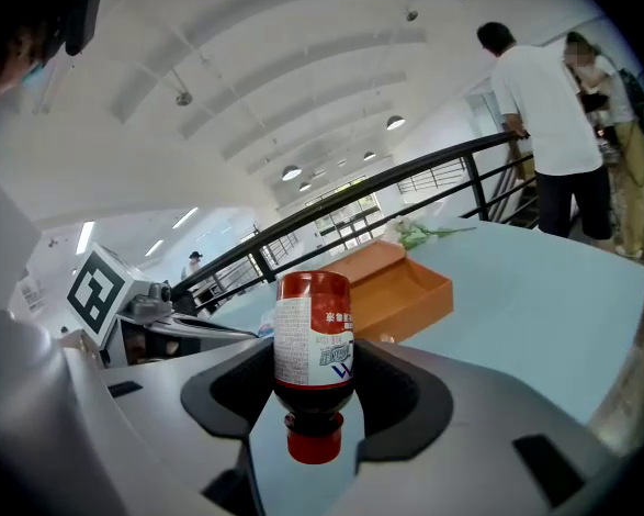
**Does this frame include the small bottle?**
Yes

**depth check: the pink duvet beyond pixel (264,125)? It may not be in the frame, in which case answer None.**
None

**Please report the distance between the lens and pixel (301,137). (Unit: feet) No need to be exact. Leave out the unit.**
12

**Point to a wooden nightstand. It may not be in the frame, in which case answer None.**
None

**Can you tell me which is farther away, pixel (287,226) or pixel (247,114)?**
pixel (247,114)

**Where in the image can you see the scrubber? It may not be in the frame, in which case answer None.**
None

